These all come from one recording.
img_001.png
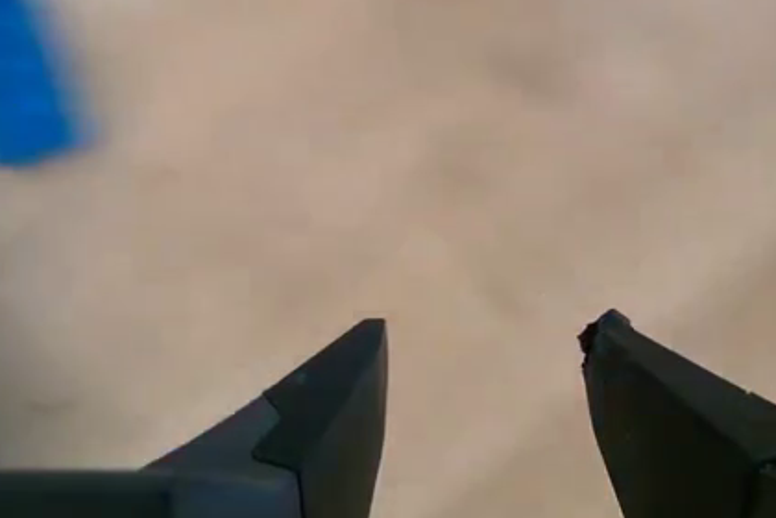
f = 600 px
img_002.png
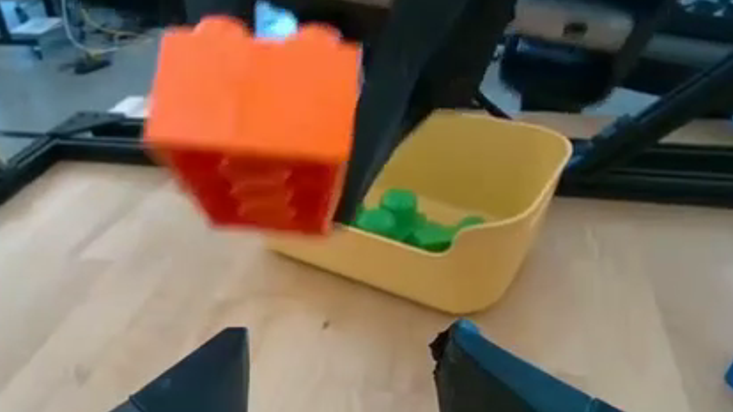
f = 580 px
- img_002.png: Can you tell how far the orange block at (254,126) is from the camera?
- 3.6 inches
